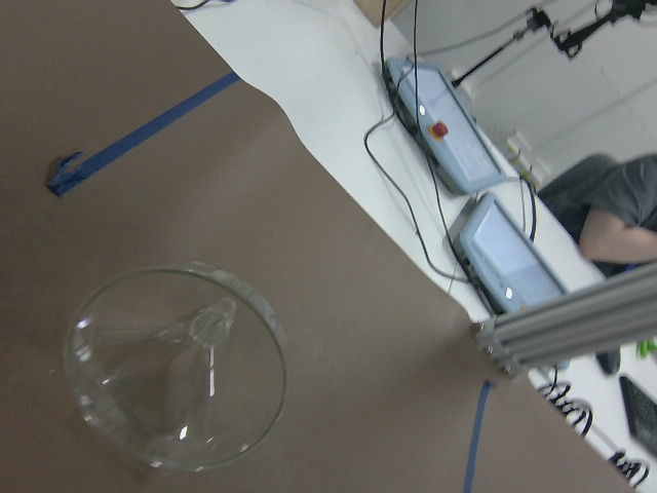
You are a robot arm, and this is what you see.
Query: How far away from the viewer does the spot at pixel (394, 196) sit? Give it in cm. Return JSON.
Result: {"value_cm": 71.8}
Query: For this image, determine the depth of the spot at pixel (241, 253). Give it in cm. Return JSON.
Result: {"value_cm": 36.2}
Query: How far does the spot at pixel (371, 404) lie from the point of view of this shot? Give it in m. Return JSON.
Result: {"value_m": 0.383}
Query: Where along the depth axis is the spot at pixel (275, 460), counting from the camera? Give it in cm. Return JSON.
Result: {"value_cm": 31.1}
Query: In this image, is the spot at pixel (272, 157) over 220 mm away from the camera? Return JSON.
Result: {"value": true}
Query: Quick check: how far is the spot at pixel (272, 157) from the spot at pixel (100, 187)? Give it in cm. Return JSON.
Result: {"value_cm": 15.9}
